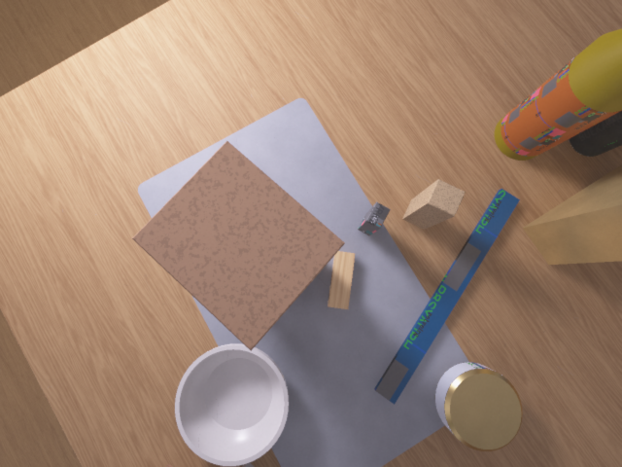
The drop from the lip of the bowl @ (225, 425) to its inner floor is 31 mm.
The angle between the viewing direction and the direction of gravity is 8°.
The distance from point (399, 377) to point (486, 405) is 92 mm.
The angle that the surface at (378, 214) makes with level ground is 0°.
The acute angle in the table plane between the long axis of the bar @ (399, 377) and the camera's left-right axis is 55°.
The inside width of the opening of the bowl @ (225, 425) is 113 mm.
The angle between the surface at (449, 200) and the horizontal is 0°.
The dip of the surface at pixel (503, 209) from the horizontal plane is 0°.
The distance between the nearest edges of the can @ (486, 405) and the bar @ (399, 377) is 30 mm.
